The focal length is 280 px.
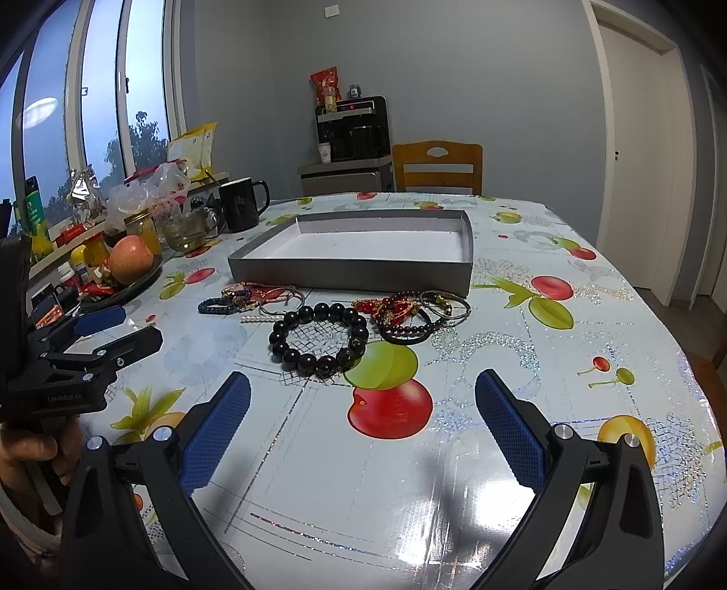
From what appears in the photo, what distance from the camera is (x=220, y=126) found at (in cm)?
105.4

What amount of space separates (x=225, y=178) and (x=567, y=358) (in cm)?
142.1

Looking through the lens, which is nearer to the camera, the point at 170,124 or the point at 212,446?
the point at 212,446

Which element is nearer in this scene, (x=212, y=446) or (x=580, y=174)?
(x=212, y=446)

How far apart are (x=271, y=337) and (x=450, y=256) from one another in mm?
235

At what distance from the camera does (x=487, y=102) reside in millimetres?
1062

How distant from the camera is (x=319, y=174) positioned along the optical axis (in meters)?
1.23

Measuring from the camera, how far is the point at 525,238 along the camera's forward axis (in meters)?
0.38

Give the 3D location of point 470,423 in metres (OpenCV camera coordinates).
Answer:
(0.066, 0.075, 0.146)

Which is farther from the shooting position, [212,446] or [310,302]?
[310,302]

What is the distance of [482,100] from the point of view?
42.02 inches

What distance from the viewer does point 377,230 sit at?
1.463 ft

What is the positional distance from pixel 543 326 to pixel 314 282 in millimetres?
236

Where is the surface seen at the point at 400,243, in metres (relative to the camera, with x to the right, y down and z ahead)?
(0.058, -0.077, 0.391)

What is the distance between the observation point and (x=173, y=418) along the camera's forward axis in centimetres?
16.3

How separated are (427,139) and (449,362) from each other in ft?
4.71

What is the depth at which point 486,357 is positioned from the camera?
189 millimetres
